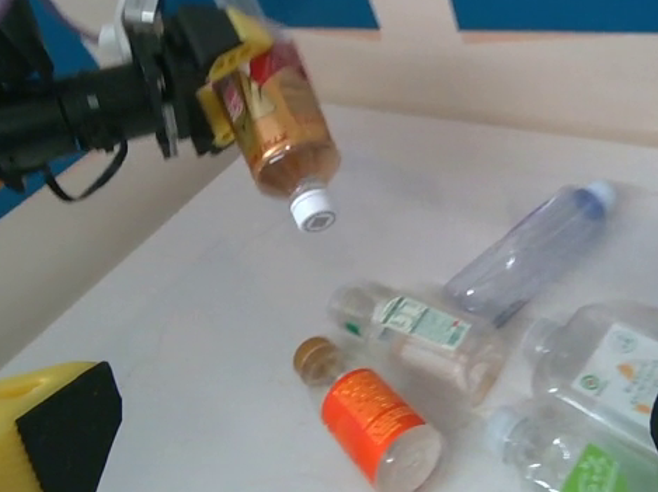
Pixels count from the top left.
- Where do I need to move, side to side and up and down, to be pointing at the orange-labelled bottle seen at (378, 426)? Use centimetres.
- left 0.3 centimetres, down 24.3 centimetres
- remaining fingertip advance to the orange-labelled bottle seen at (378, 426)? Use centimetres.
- 19.9 centimetres
